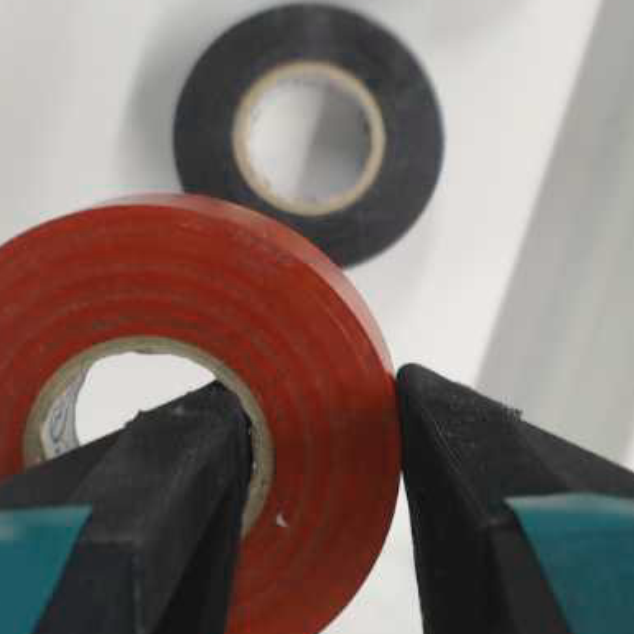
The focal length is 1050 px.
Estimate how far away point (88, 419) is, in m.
0.286
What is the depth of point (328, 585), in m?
0.152
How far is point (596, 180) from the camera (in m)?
0.278
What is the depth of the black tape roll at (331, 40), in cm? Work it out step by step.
Actual size ≈ 6.5 cm
Edges: (196, 65), (435, 180)
Apparent size = √((435 − 196)² + (180 − 65)²) = 265 px
Depth = focal length × actual size / apparent size = 1050 × 6.5 / 265 = 25.8 cm
